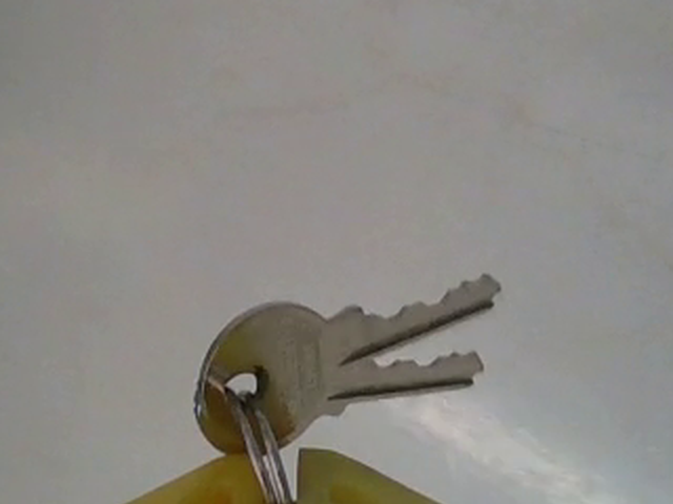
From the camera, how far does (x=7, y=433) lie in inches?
12.00

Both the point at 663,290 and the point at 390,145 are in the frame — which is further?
the point at 390,145

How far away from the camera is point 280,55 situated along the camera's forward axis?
0.207 meters

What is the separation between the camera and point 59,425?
284 millimetres

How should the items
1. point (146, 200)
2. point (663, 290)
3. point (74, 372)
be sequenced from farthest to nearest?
point (74, 372), point (146, 200), point (663, 290)

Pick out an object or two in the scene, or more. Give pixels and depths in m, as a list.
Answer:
- key (331, 358): 0.096 m

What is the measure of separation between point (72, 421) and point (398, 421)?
13.2 cm

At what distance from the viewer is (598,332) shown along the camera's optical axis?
0.560 ft

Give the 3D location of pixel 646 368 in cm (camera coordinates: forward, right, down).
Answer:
(16.6, 6.0, 2.2)

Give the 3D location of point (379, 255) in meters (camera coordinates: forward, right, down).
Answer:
(0.198, 0.010, 0.001)

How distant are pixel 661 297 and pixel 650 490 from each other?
0.127 ft

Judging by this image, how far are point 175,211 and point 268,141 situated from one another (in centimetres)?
4.1

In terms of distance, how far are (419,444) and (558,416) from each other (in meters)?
0.036

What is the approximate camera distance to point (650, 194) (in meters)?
0.161

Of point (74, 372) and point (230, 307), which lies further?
point (74, 372)

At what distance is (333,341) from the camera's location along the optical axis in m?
0.096

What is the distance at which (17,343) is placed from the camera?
0.293 m

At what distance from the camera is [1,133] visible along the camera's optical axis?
28.3 cm
